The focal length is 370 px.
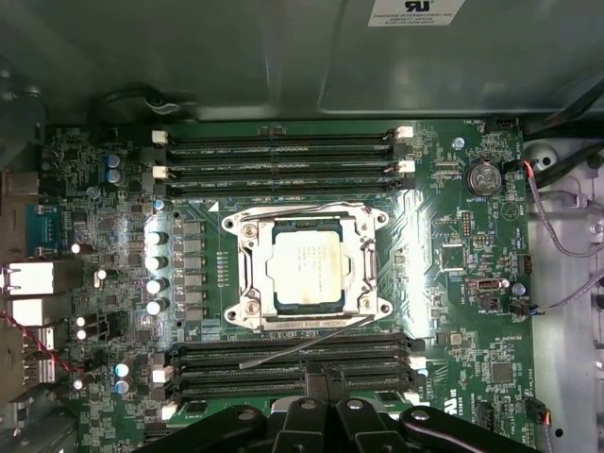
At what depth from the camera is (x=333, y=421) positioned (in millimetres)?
111

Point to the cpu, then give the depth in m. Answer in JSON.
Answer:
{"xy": [304, 266], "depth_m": 0.222}

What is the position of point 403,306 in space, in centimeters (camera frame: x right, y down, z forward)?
(6.3, 4.7, 23.3)

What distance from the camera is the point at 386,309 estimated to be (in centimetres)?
23.3

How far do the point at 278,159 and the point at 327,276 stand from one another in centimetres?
7.7

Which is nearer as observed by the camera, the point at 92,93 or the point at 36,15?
the point at 36,15

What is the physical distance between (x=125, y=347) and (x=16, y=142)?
0.414ft

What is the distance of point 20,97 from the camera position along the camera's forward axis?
0.173 metres

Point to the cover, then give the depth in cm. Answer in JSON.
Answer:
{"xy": [351, 274], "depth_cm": 22.5}

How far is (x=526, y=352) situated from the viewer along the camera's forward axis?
23.7cm

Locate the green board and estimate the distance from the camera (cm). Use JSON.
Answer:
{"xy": [452, 312], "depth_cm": 23.5}

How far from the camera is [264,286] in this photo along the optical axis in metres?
0.223

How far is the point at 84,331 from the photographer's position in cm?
21.2

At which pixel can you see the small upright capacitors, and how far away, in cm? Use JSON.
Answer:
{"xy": [155, 284], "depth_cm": 21.8}

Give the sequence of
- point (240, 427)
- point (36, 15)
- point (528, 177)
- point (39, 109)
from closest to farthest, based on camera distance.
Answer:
point (240, 427) < point (36, 15) < point (39, 109) < point (528, 177)

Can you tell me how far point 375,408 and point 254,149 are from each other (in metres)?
0.166

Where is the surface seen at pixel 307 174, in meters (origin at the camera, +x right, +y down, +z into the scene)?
(0.003, -0.035, 0.230)

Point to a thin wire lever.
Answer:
(268, 359)

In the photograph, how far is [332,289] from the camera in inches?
8.78

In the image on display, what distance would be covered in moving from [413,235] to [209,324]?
0.138 metres

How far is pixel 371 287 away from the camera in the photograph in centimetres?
22.7

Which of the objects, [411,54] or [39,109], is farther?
[39,109]
